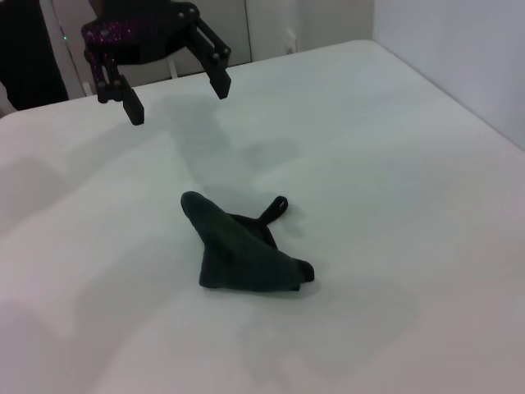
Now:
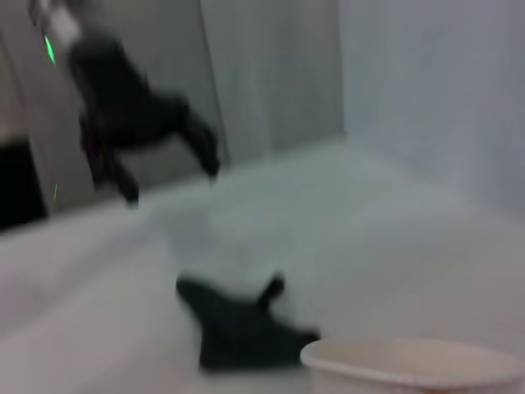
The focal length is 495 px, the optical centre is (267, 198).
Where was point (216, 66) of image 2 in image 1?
out of view
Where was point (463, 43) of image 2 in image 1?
out of view
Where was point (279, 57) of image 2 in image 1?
out of view
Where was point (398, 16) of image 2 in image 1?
out of view
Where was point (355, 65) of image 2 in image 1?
out of view
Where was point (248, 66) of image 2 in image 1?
out of view
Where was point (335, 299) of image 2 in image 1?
[330, 233]
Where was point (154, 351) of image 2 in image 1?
[160, 261]
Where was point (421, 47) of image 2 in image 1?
out of view
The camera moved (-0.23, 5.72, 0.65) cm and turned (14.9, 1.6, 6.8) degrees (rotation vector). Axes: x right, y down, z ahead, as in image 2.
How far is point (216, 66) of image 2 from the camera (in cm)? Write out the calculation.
Match in image 1: out of view, so can't triangulate
Depth by eye ≈ 114.7 cm
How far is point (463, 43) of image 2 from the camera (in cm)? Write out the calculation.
Match in image 1: out of view, so can't triangulate
Depth by eye ≈ 54.6 cm
